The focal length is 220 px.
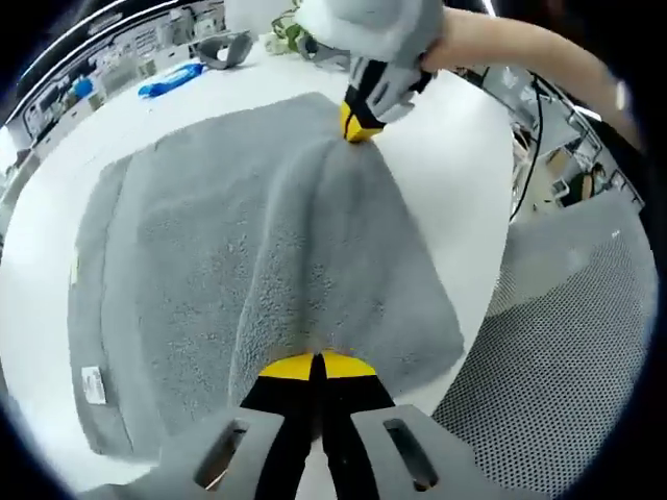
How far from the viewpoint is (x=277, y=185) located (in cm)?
16.4

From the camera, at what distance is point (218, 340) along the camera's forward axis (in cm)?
11.9

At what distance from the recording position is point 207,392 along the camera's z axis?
103mm

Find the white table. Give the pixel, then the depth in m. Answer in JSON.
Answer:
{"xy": [459, 156], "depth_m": 0.262}

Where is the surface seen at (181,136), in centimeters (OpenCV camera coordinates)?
(-17.4, -14.1, 19.7)

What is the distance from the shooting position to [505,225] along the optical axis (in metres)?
0.21

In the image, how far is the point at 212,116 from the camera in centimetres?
23.9

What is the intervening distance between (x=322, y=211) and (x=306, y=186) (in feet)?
0.08

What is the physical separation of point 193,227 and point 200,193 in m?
0.03

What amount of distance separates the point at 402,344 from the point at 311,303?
6.3cm

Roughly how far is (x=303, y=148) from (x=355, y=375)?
0.18 m

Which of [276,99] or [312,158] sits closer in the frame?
[312,158]

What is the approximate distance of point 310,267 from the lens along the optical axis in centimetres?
13.9

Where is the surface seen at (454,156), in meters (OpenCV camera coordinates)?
(0.187, -0.141, 0.258)

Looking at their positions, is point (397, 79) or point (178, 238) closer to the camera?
point (397, 79)

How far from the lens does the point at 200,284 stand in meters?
0.13

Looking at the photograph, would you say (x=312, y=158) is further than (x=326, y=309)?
Yes

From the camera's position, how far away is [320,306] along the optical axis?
0.13 m
